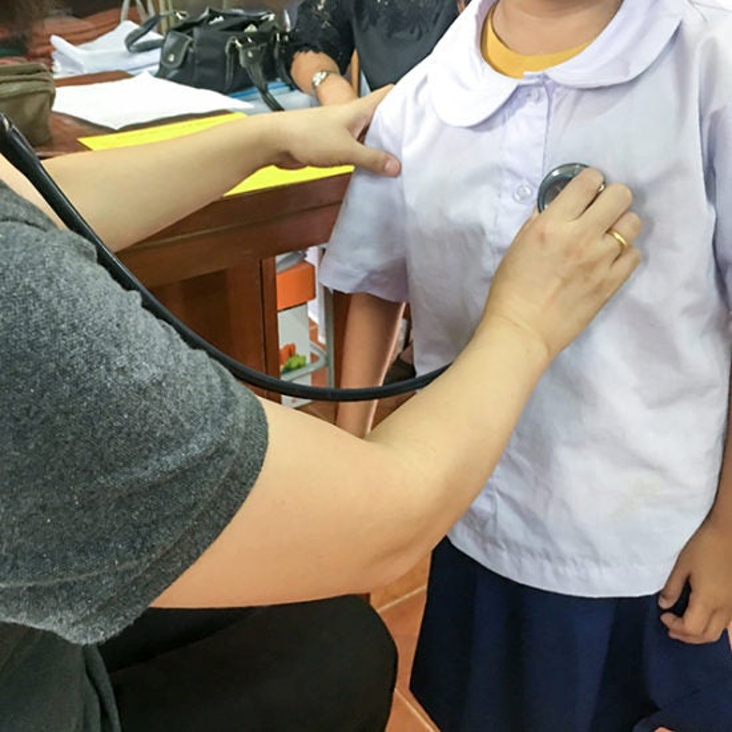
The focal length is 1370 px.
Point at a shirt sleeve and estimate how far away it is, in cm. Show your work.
Position in the image: (373, 221)
Edges: (362, 290), (397, 88)
Size in pixels = sqrt((397 - 362)**2 + (290 - 88)**2) = 205 px
Physical size ~ 17.4 cm
Depth = focal length * physical size / size in pixels = 1370 * 17.4 / 205 = 116.3 cm
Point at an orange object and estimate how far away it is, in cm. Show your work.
Position in the image: (296, 285)
Edges: (278, 309), (310, 264)
Size in pixels = sqrt((310 - 278)**2 + (309 - 264)**2) = 55 px
Physical size ~ 7.6 cm
Depth = focal length * physical size / size in pixels = 1370 * 7.6 / 55 = 189.3 cm
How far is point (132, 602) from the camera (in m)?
0.864
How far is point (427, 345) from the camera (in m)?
1.167
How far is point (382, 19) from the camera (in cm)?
179.8
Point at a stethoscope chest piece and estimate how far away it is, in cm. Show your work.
Position in the image: (556, 183)
Edges: (537, 206), (576, 163)
Size in pixels = sqrt((576 - 537)**2 + (206 - 163)**2) = 58 px
Physical size ~ 4.5 cm
Depth = focal length * physical size / size in pixels = 1370 * 4.5 / 58 = 106.3 cm
